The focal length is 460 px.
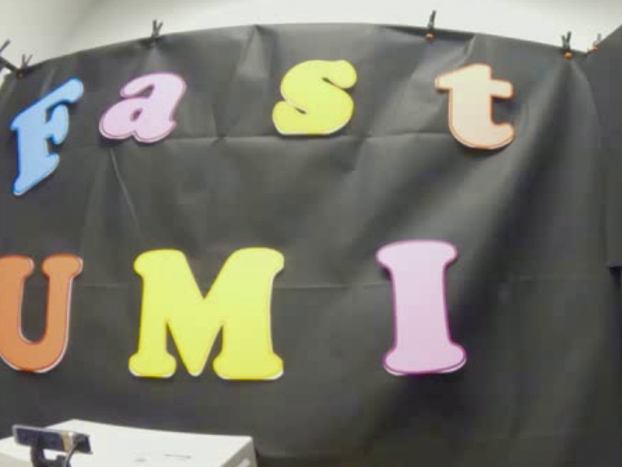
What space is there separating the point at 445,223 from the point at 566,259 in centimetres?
27.8

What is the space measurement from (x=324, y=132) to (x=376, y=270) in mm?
377

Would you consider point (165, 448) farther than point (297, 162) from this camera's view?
No

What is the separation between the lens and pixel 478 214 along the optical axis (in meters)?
0.88

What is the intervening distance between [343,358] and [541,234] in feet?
1.68

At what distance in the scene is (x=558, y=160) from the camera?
0.91m

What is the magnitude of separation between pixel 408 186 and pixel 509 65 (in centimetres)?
49.2

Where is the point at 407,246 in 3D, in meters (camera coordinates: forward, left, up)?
(0.871, -0.190, -0.030)

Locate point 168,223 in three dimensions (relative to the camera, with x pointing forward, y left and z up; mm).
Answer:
(964, 320, 35)

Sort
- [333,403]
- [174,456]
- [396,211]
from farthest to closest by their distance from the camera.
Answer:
[396,211], [333,403], [174,456]

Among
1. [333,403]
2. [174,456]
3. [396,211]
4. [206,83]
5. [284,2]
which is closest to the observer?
[174,456]

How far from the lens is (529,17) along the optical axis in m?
1.10

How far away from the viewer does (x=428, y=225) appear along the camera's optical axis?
89.5 centimetres

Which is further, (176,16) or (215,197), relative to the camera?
(176,16)

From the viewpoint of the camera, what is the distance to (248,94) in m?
1.04

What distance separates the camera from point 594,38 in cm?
106.6

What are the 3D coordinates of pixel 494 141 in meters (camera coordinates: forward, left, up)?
(0.940, -0.396, 0.246)

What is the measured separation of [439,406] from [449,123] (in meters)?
0.70

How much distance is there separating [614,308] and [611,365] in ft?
0.47

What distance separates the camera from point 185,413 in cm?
82.9

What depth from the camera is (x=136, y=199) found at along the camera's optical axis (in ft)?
3.24

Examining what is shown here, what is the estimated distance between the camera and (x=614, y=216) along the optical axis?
805mm

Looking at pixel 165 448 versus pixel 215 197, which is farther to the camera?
pixel 215 197
